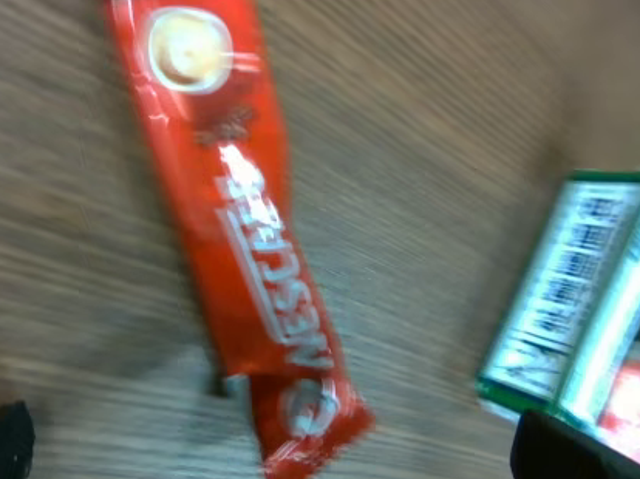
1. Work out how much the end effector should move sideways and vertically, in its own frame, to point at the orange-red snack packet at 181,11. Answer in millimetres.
left by 17 millimetres / up by 72 millimetres
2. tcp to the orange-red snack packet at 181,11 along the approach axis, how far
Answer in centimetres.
about 3.3 centimetres
